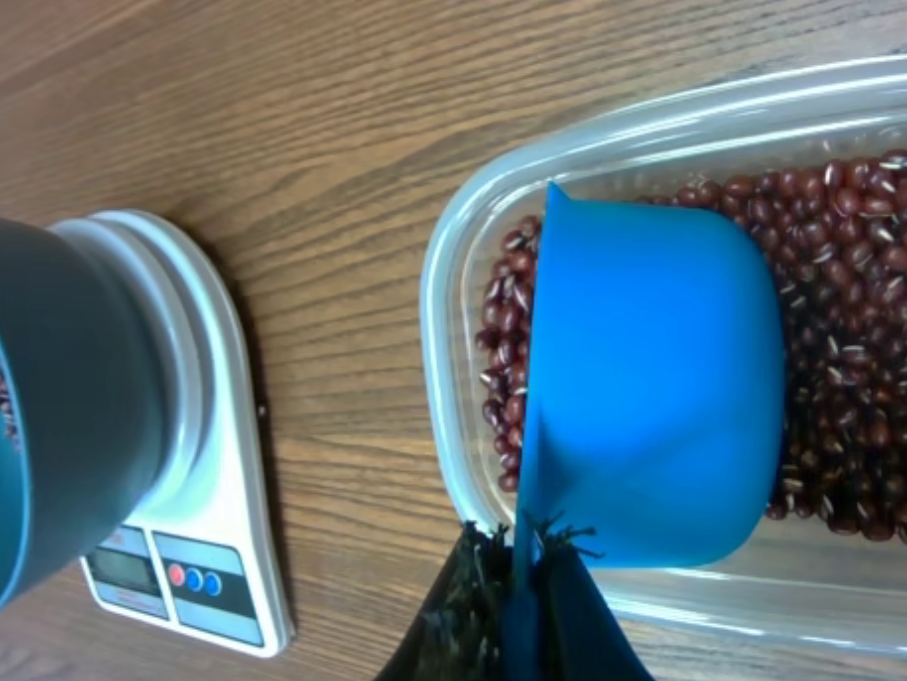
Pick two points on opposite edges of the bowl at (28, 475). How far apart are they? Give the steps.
Real size ≈ 13.3 cm
Edges: (33, 229), (33, 582)
Apparent size = 582 - 229 = 353 px
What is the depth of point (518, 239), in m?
0.167
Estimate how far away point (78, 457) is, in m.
0.229
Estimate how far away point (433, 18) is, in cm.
23.9
